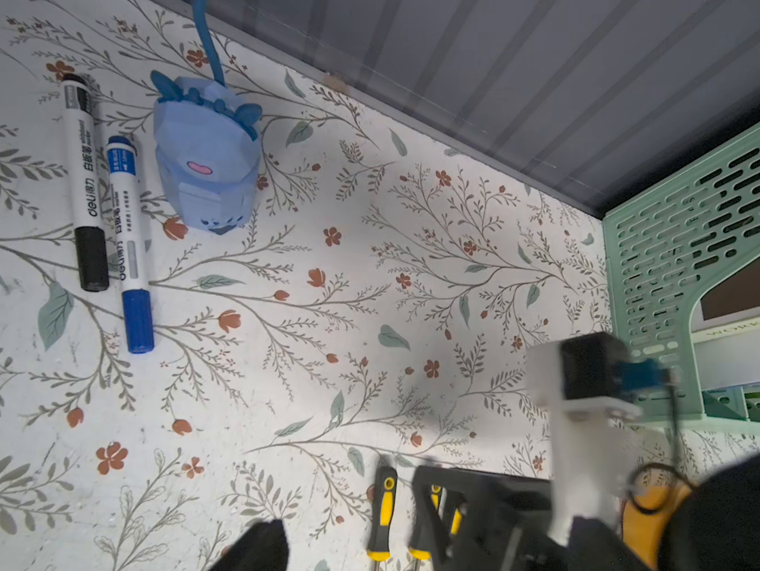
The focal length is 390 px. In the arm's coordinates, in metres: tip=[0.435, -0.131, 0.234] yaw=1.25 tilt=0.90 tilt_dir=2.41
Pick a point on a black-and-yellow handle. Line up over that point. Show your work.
Black-and-yellow handle: pixel (386, 473)
Going straight down, the gripper lands at: (285, 490)
Gap right in the image: about 0.070 m
Gap up in the image: about 0.011 m
Image right, in the arm's axes = (cos(yaw), sin(yaw)) = (cos(1.25), sin(1.25)) = (0.315, 0.949)
Image up, in the arm's axes = (-sin(yaw), cos(yaw)) = (-0.949, 0.315)
Move = gap right * image right + gap up * image up = 0.070 * (0.315, 0.949) + 0.011 * (-0.949, 0.315) = (0.012, 0.070) m
Goal = tip + move = (0.435, -0.131) + (0.012, 0.070) = (0.447, -0.061) m
Length of the move = sqrt(0.012^2 + 0.070^2) = 0.071 m
Lined up before moving (within 0.02 m)? 0.071 >= 0.02, so no
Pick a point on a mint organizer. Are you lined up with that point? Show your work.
Mint organizer: pixel (711, 216)
Going straight down, the gripper lands at: (285, 490)
Gap right in the image: about 0.368 m
Gap up in the image: about 0.237 m
Image right, in the arm's axes = (cos(yaw), sin(yaw)) = (cos(1.25), sin(1.25)) = (0.315, 0.949)
Image up, in the arm's axes = (-sin(yaw), cos(yaw)) = (-0.949, 0.315)
Move = gap right * image right + gap up * image up = 0.368 * (0.315, 0.949) + 0.237 * (-0.949, 0.315) = (-0.109, 0.424) m
Goal = tip + move = (0.435, -0.131) + (-0.109, 0.424) = (0.326, 0.293) m
Length of the move = sqrt((-0.109)^2 + 0.424^2) = 0.438 m
Lined up (within 0.02 m)? 0.438 >= 0.02, so no
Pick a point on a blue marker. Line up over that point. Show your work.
Blue marker: pixel (119, 150)
Going straight down, the gripper lands at: (285, 490)
Gap right in the image: about -0.134 m
Gap up in the image: about 0.204 m
Image right, in the arm's axes = (cos(yaw), sin(yaw)) = (cos(1.25), sin(1.25)) = (0.315, 0.949)
Image up, in the arm's axes = (-sin(yaw), cos(yaw)) = (-0.949, 0.315)
Move = gap right * image right + gap up * image up = -0.134 * (0.315, 0.949) + 0.204 * (-0.949, 0.315) = (-0.236, -0.063) m
Goal = tip + move = (0.435, -0.131) + (-0.236, -0.063) = (0.199, -0.194) m
Length of the move = sqrt((-0.236)^2 + (-0.063)^2) = 0.244 m
Lined up before moving (within 0.02 m)? 0.244 >= 0.02, so no
